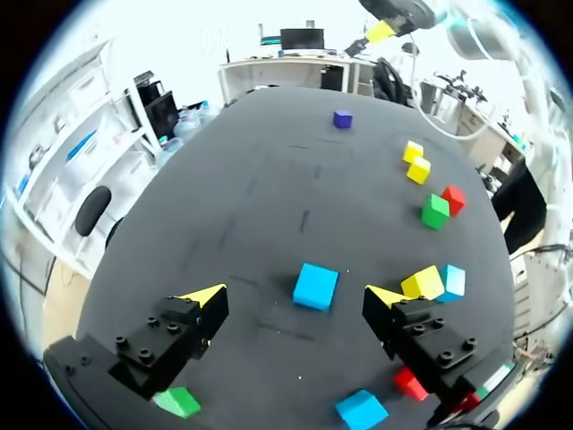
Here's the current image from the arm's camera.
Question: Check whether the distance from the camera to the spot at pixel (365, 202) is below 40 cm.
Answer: Yes.

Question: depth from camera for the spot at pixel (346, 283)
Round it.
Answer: Approx. 17 cm.

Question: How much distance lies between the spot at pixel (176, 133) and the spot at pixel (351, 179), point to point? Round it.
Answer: Approx. 166 cm.

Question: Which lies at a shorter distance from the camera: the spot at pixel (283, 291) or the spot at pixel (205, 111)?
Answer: The spot at pixel (283, 291).

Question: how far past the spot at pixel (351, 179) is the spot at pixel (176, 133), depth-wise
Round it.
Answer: Approx. 102 cm.

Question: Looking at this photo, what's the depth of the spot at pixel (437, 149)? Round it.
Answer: Approx. 32 cm.

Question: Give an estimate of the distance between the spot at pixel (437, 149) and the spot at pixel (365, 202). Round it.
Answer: Approx. 29 cm.

